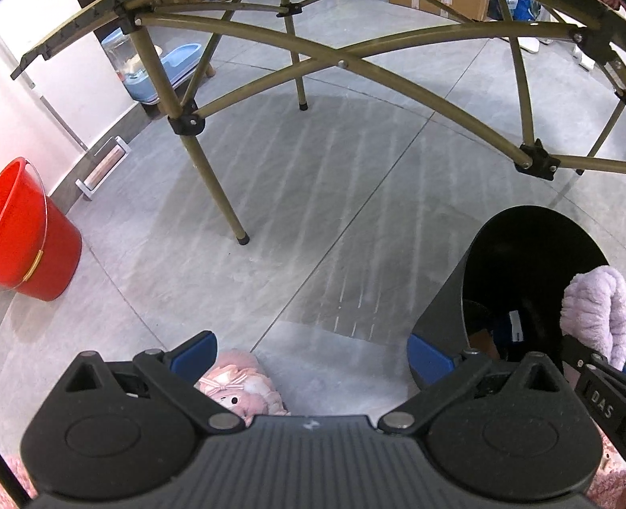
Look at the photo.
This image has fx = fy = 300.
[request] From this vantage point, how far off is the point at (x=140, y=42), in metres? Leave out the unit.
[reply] 0.203
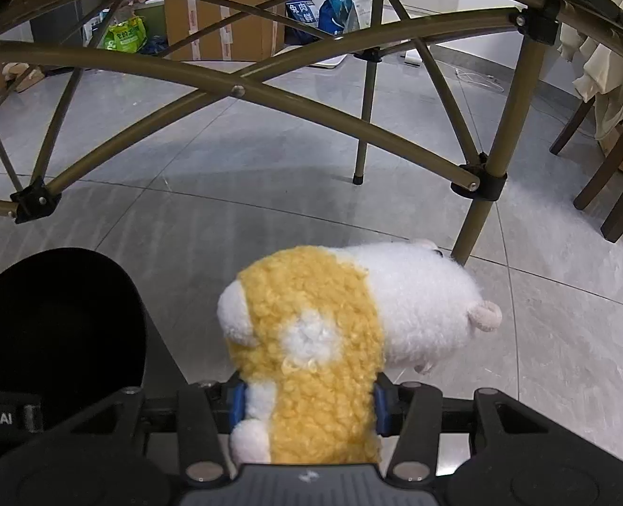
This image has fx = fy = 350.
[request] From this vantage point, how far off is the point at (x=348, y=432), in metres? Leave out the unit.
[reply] 0.093
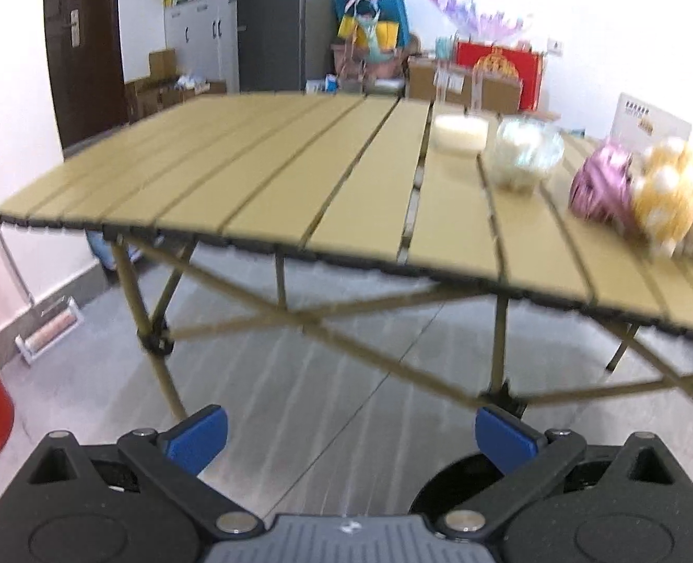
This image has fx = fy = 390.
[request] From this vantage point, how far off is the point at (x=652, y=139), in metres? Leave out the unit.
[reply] 1.477
